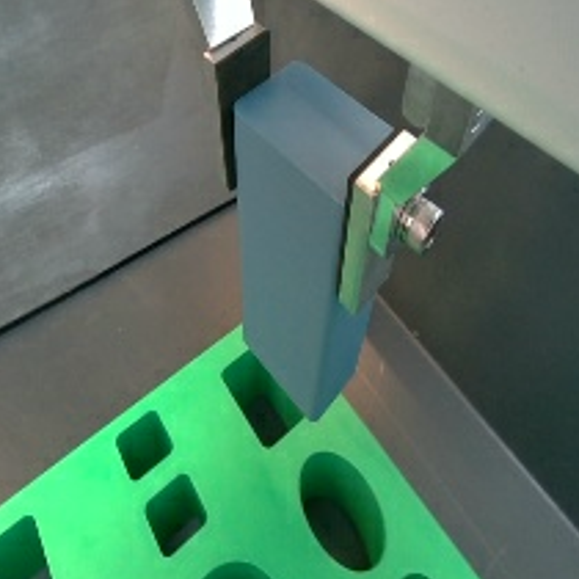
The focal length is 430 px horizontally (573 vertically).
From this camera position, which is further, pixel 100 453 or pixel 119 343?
pixel 119 343

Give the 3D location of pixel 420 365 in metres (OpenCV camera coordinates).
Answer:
(0.103, 0.045, 0.342)

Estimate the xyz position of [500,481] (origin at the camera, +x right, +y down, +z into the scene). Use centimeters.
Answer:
(14.5, 9.9, 29.5)

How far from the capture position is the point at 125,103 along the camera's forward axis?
1.298 feet

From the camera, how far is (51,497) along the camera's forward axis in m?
0.231

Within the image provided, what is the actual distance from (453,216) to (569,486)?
153mm

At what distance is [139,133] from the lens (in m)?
0.399

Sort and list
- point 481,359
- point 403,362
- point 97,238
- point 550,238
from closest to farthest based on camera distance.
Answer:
point 550,238, point 481,359, point 403,362, point 97,238

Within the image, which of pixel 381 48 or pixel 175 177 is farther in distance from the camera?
pixel 175 177

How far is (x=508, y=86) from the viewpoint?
7.0 cm

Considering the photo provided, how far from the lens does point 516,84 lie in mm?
69

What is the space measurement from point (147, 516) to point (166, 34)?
33.6 cm

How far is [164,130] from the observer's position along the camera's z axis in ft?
1.341

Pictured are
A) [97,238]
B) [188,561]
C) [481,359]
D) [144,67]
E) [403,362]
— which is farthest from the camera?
[144,67]

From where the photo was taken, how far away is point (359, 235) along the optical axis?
0.122m

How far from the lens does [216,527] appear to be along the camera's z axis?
0.225 m

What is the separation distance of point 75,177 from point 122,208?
0.141ft

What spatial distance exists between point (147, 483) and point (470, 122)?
0.215 meters

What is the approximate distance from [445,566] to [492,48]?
0.679 ft

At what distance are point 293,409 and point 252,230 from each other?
0.156m

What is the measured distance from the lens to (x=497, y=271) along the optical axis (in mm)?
294

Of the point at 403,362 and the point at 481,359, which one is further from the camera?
the point at 403,362

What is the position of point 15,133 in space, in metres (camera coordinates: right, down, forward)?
(-0.232, -0.099, 0.357)
